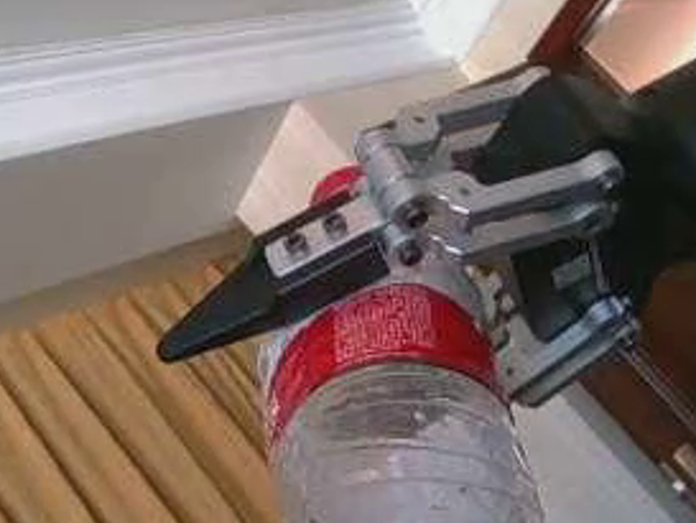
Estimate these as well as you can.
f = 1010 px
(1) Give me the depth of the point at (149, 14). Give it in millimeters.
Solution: 2413
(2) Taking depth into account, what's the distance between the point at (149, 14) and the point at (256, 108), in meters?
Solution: 0.334
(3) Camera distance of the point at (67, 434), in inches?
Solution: 104.1
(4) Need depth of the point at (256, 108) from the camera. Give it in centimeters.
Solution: 253.3
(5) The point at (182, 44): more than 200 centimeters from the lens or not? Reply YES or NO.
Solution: YES
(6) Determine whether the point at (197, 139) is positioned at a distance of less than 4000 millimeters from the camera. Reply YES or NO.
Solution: YES
